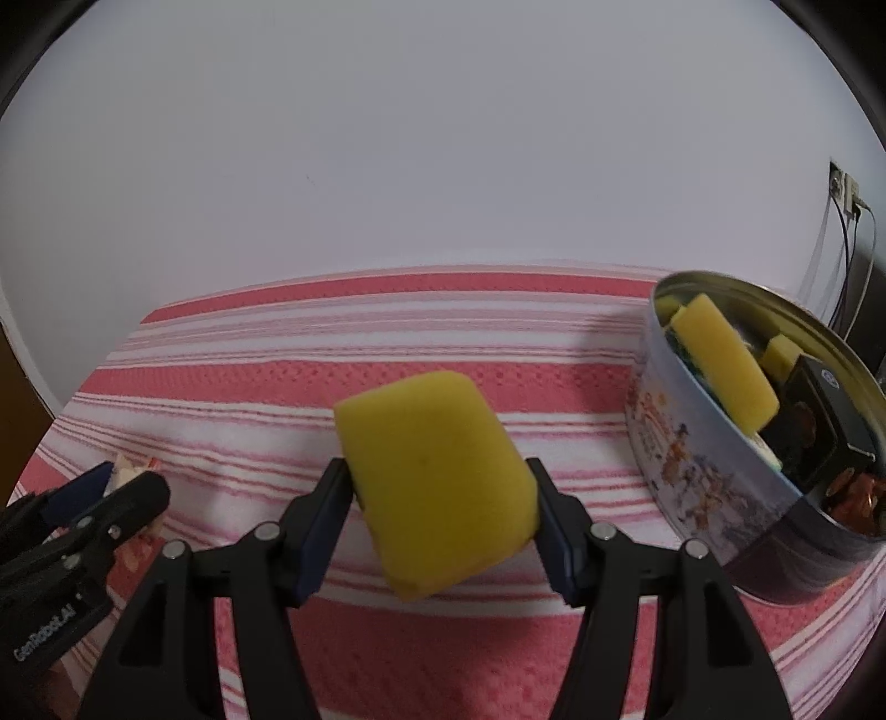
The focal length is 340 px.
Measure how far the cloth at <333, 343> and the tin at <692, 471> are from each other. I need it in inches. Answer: ~10.7 inches
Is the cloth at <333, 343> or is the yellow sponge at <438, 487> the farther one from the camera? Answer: The cloth, I'd say.
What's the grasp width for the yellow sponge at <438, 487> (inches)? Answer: Around 2.0 inches, I'd say.
